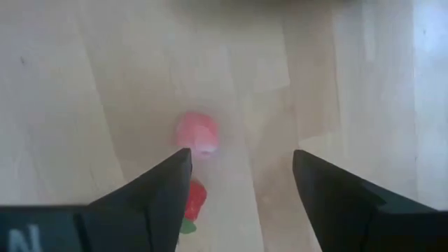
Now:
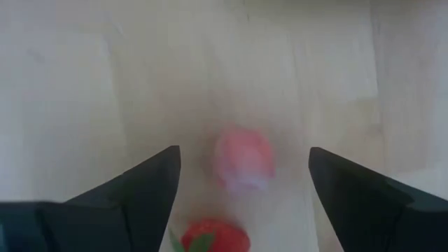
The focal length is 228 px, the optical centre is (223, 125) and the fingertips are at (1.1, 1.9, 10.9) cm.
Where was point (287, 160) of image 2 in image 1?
[230, 135]
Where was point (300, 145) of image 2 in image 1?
[238, 123]
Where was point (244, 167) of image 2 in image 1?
[201, 140]
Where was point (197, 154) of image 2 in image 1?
[165, 132]
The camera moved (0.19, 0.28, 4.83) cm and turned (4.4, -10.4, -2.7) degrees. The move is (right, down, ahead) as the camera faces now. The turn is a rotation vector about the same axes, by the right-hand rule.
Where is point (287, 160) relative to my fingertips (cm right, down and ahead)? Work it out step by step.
In image 1: (230, 135)
Lens distortion: small
With the camera's turn undone = (230, 135) rotated by (-4.4, 10.4, 2.7) degrees = (271, 154)
Disparity in x = 271 - 287 = -16 px
Pixels from centre = 271 - 223 = 48 px
Depth = (focal length · move right - pixels from centre · move ahead) / disparity = (228 · 0.19 - 48 · 4.83) / (-16) = (43.32 - 231.84) / (-16) = -188.52 / (-16) = 11.8 cm
Right of the camera = (x - centre x) · depth / focal length = (287 - 223) · 11.8 / 228 = 3.3 cm
Down from the camera = (y - centre y) · depth / focal length = (160 - 125) · 11.8 / 228 = 1.8 cm
From the fingertips = (right, down, depth) - fingertips = (3.3, 1.8, 11.8) - (1.1, 1.9, 10.9) = (2.2, -0.1, 0.9) cm
Between the fingers? maybe
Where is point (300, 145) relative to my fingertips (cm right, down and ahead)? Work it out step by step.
In image 1: (238, 123)
Lens distortion: small
With the camera's turn undone = (238, 123) rotated by (-4.4, 10.4, 2.7) degrees = (280, 143)
Disparity in x = 280 - 300 = -20 px
Pixels from centre = 280 - 223 = 57 px
Depth = (focal length · move right - pixels from centre · move ahead) / disparity = (228 · 0.19 - 57 · 4.83) / (-20) = (43.32 - 275.31) / (-20) = -231.99 / (-20) = 11.6 cm
Right of the camera = (x - centre x) · depth / focal length = (300 - 223) · 11.6 / 228 = 3.9 cm
Down from the camera = (y - centre y) · depth / focal length = (145 - 125) · 11.6 / 228 = 1.0 cm
From the fingertips = (right, down, depth) - fingertips = (3.9, 1.0, 11.6) - (1.1, 1.9, 10.9) = (2.8, -0.9, 0.7) cm
Between the fingers? maybe
